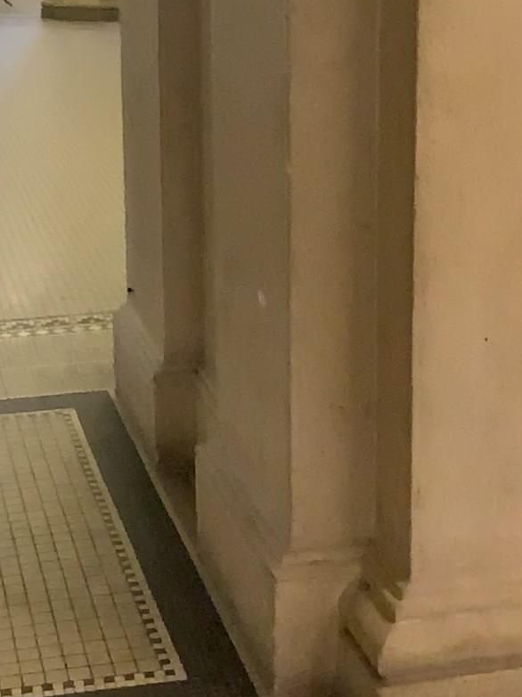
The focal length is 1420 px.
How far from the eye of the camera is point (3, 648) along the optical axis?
2.95 meters

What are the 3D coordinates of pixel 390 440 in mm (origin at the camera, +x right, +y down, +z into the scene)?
(241, 168, 2741)

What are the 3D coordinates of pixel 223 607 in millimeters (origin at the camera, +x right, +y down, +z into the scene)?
(-83, 542, 3120)

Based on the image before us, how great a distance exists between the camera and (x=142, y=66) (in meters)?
3.62

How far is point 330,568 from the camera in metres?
2.78

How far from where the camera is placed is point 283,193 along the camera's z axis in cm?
268

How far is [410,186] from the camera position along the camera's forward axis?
8.04ft

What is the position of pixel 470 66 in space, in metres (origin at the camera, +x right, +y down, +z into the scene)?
(0.35, -0.47, 2.39)

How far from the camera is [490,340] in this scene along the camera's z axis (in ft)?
8.37

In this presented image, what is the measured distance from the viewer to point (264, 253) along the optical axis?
2.82 meters

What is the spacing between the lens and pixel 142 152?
12.2 feet

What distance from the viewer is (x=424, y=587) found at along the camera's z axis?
2633mm
